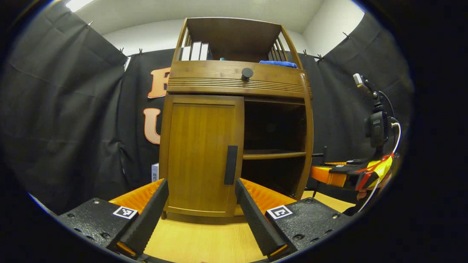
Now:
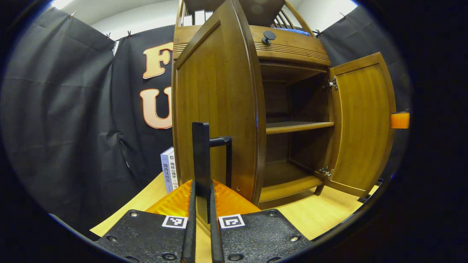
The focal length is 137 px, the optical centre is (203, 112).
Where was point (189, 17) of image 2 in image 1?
[188, 48]
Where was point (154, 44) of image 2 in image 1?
[161, 65]
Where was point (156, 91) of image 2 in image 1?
[157, 111]
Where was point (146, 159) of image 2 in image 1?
[141, 169]
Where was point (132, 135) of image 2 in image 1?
[132, 147]
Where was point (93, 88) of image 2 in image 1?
[103, 99]
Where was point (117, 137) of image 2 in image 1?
[118, 145]
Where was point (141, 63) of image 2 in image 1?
[148, 82]
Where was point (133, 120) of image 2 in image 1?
[135, 133]
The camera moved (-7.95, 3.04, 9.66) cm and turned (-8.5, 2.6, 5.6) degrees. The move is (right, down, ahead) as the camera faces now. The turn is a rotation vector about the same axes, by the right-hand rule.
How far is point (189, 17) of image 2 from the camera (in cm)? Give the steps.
Match in image 1: (188, 48)
Lens distortion: too large to triangulate
Estimated depth ≈ 44.7 cm
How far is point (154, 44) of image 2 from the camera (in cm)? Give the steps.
Match in image 1: (161, 65)
Lens distortion: too large to triangulate
Estimated depth ≈ 89.8 cm
